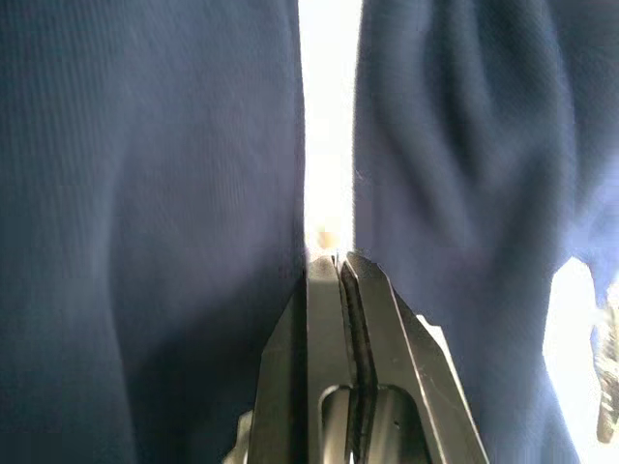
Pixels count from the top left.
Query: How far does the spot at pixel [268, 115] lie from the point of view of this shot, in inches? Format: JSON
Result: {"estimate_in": 3.3}
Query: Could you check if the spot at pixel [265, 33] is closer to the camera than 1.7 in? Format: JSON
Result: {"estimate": false}
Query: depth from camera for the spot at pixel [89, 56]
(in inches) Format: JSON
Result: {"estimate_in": 2.4}
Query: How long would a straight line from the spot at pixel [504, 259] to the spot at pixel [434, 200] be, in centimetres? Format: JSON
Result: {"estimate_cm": 2.4}
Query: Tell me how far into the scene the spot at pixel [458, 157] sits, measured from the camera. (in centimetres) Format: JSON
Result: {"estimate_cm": 9.7}
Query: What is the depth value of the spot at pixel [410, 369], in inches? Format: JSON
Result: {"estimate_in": 2.4}
